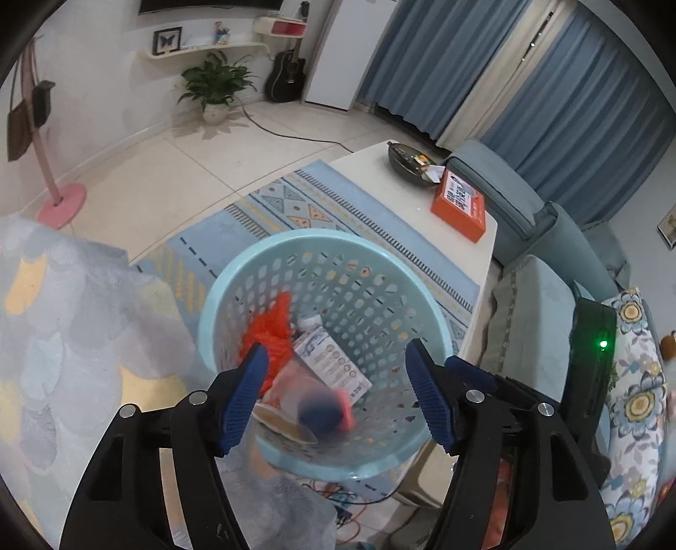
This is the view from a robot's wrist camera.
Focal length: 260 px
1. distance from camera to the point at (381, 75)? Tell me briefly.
Estimated at 192.2 centimeters.
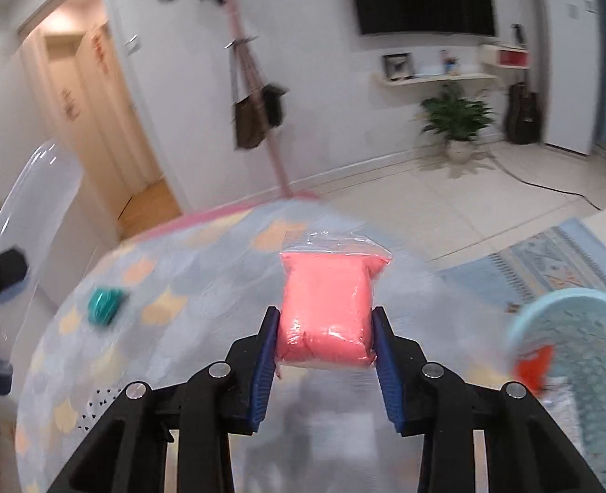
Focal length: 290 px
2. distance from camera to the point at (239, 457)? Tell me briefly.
Estimated at 14.9 centimeters.
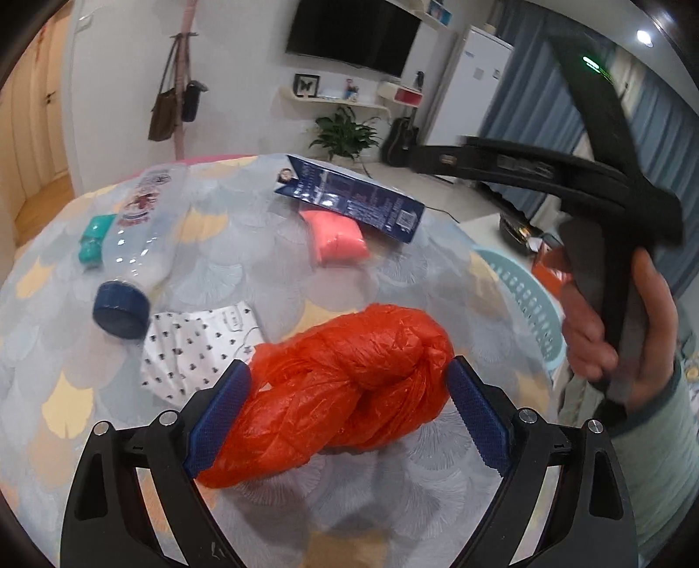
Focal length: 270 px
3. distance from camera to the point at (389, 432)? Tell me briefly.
Estimated at 10.8 centimeters.
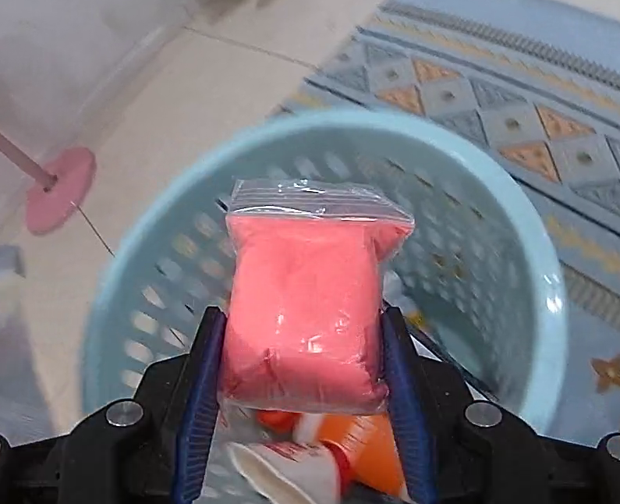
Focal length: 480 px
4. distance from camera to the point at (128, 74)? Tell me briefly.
Estimated at 173.5 centimeters.
